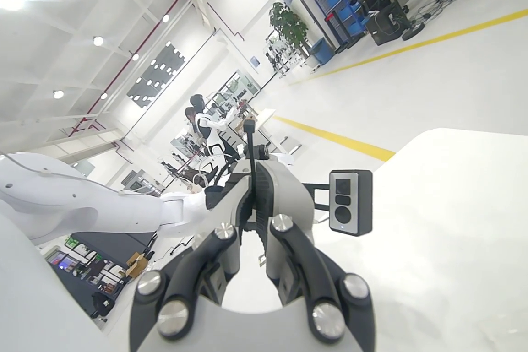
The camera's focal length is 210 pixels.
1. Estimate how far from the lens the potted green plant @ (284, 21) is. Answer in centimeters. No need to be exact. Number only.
467
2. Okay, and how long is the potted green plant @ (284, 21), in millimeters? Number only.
1083
